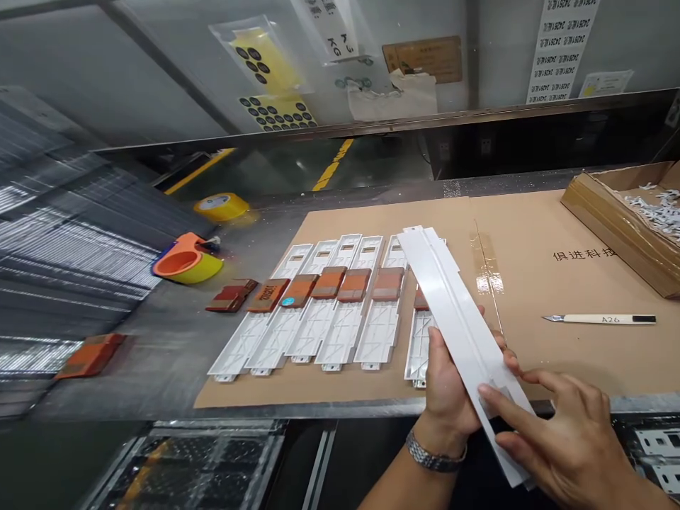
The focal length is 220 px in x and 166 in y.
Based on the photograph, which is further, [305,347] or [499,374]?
[305,347]

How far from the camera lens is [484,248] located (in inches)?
15.00

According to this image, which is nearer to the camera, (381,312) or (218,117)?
(381,312)

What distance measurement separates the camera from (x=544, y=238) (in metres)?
0.334

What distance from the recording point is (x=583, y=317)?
0.721ft

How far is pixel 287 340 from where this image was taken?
0.452 meters

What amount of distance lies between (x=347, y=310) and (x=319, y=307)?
6.0 cm

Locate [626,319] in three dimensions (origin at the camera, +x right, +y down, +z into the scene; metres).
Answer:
(0.388, 0.127, 0.186)

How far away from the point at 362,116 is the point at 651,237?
65.2 centimetres

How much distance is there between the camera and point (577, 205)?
319 mm

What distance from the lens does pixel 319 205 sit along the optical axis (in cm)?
75.0

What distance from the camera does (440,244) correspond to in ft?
0.852

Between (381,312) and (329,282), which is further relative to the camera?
(329,282)

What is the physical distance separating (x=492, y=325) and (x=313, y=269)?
1.255 feet

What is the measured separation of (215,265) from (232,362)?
1.049 feet

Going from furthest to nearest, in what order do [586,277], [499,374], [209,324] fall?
1. [209,324]
2. [586,277]
3. [499,374]

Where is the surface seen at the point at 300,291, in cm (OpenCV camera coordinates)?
(-6.3, 8.7, 48.9)

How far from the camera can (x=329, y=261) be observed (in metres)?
0.542

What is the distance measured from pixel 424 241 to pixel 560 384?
0.228 m

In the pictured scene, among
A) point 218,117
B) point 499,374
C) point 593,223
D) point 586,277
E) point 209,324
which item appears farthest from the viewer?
point 218,117

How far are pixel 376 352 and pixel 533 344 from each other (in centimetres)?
23.3

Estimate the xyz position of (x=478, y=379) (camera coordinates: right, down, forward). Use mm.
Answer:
(118, 156, 179)

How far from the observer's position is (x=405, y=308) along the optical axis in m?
0.367
